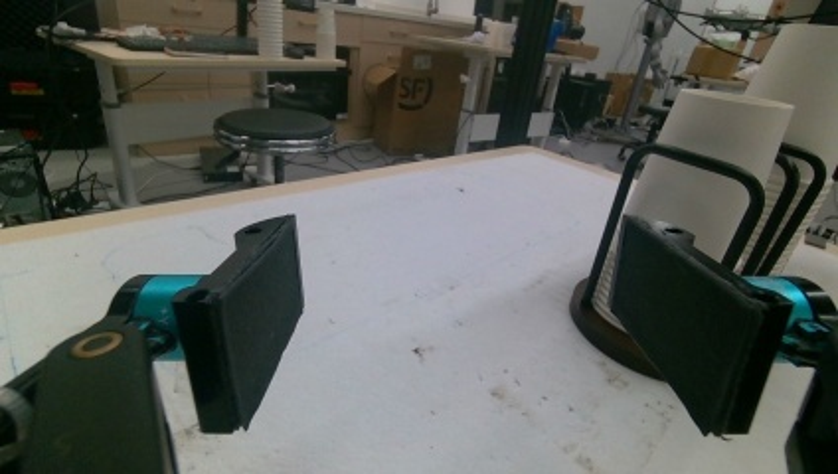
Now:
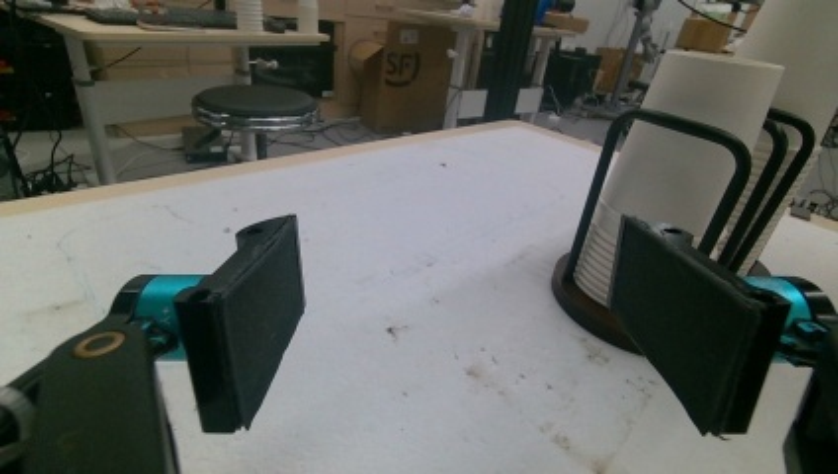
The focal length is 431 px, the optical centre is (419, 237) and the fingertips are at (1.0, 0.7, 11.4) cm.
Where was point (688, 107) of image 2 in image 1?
[702, 143]
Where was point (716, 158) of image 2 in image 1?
[730, 192]
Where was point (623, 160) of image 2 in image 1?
[640, 192]
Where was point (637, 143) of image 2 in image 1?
[653, 176]
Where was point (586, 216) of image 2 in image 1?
[604, 244]
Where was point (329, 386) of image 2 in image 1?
[360, 403]
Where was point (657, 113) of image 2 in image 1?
[672, 149]
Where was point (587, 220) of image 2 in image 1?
[606, 247]
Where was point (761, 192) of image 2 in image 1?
[775, 223]
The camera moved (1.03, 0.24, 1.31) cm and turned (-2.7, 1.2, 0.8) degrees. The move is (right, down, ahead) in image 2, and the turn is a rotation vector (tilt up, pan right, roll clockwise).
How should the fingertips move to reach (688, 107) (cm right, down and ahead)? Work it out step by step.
In image 1: (702, 143)
Lens distortion: small
Without the rotation = (702, 143) rotated by (2.7, -1.2, -0.8) degrees = (691, 119)
Disparity in y = 119 - 107 = 12 px
Pixels from centre = 119 - 237 = -118 px
Depth = (focal length * move down - pixels from centre * move ahead) / disparity = (431 * 0.24 - (-118) * 1.31) / 12 = (103.44 - (-154.58)) / 12 = 258.02 / 12 = 21.5 cm
Right of the camera: about 13.6 cm
Down from the camera: about -6.6 cm
Offset = (right, down, depth) - fingertips = (13.6, -6.6, 21.5) - (1.0, 0.7, 11.4) = (12.6, -7.3, 10.1) cm
Would the fingertips close on that exact spot? no
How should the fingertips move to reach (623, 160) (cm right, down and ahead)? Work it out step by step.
In image 1: (640, 192)
Lens distortion: small
Without the rotation = (640, 192) rotated by (2.7, -1.2, -0.8) degrees = (629, 169)
Disparity in y = 169 - 160 = 9 px, too small to triangulate
Depth: about 24.6 cm
Right of the camera: about 11.8 cm
Down from the camera: about -4.4 cm
Offset = (right, down, depth) - fingertips = (11.8, -4.4, 24.6) - (1.0, 0.7, 11.4) = (10.8, -5.1, 13.2) cm
Would the fingertips close on that exact spot? no
